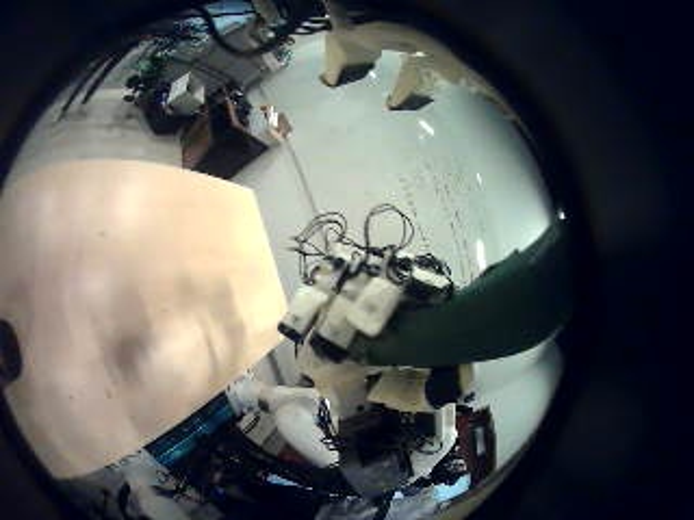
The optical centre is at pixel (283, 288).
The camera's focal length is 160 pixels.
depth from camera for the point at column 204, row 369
40.2 cm
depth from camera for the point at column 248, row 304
60.2 cm
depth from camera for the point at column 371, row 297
6.8 cm
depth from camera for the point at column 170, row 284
37.6 cm
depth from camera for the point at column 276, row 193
119.2 cm
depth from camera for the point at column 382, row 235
88.8 cm
